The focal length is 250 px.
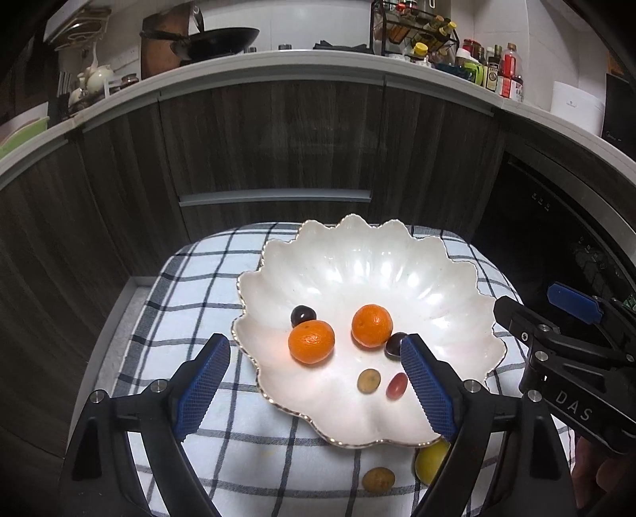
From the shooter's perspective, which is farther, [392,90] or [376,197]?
[376,197]

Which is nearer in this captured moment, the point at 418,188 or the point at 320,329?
the point at 320,329

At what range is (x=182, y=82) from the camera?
0.41 m

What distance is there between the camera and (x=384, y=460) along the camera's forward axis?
16.8cm

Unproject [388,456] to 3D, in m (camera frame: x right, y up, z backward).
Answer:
(0.068, -0.172, -0.171)

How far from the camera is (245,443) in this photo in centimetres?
17.8

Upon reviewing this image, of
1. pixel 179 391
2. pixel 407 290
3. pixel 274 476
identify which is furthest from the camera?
pixel 407 290

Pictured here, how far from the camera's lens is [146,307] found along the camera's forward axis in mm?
274

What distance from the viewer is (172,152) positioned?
1.792 feet

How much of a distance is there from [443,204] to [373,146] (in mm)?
307

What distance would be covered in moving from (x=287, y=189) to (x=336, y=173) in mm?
142

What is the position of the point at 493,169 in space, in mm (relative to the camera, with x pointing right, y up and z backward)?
(559, 318, -565)

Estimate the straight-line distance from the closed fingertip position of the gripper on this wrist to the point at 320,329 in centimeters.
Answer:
10.0

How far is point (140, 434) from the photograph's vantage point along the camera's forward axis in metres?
0.16

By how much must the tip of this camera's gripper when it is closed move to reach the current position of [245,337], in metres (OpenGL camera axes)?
(-0.060, -0.024, -0.072)

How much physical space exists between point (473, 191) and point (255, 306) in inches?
30.31

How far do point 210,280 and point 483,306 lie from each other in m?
0.36

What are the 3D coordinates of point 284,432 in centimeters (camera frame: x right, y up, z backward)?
(-2.8, -15.0, -19.1)

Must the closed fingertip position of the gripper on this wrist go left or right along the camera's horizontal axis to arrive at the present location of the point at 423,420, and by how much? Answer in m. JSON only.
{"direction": "right", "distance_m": 0.096}

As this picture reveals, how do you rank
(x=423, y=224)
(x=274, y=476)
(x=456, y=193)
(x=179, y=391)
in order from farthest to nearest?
(x=423, y=224)
(x=456, y=193)
(x=274, y=476)
(x=179, y=391)

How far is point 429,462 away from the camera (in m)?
0.14

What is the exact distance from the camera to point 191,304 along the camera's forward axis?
0.29 m

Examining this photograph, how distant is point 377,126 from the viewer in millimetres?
535

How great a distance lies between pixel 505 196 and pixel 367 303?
0.61 meters

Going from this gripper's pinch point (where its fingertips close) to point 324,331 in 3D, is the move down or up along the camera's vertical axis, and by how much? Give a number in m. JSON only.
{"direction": "down", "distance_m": 0.023}

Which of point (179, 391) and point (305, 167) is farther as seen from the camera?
point (305, 167)

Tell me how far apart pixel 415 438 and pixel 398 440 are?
0.01 metres
